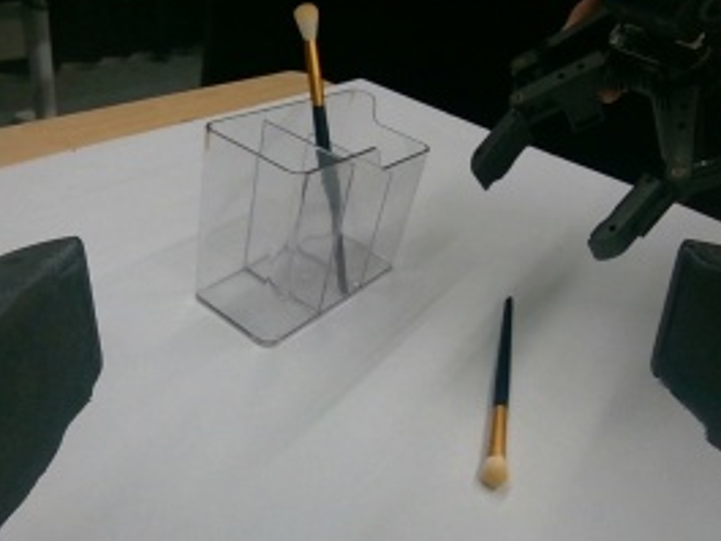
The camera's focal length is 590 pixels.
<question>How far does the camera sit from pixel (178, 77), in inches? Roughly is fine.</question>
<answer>Approx. 102in.</answer>
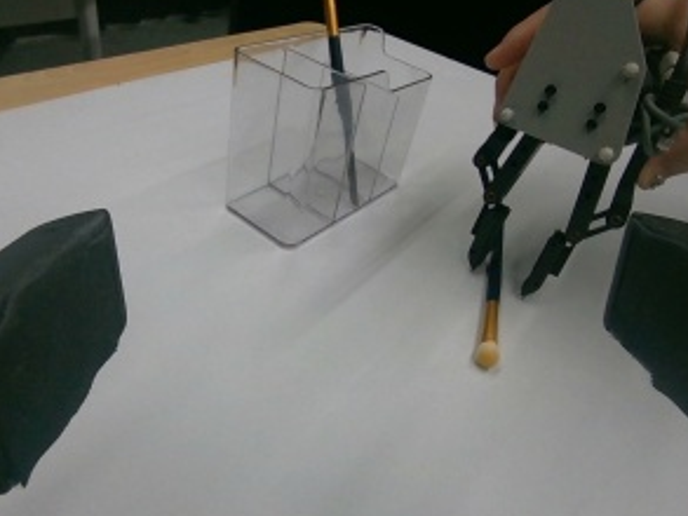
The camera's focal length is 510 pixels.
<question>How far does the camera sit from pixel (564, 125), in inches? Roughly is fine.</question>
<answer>Approx. 9in.</answer>
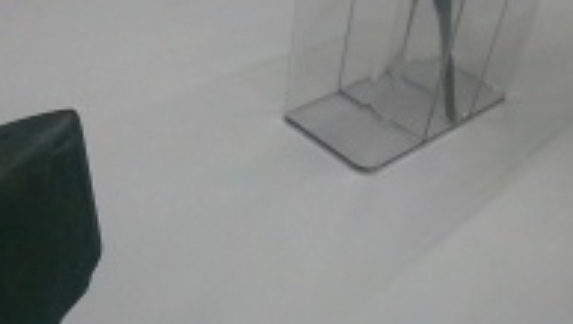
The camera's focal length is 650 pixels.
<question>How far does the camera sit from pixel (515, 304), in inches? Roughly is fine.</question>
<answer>Approx. 9in.</answer>
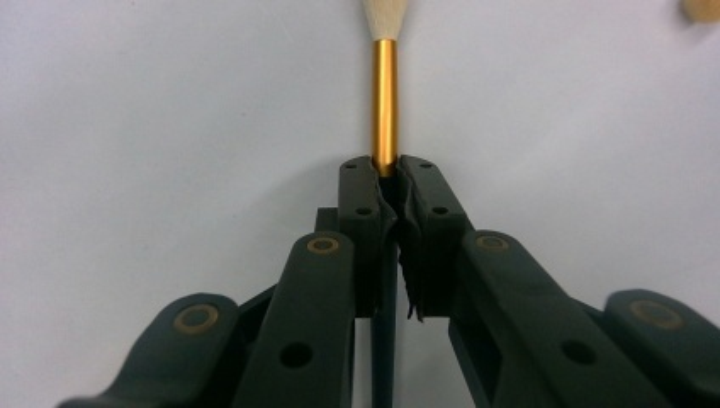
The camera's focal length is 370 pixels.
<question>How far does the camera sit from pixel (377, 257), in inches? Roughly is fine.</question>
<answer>Approx. 3in.</answer>
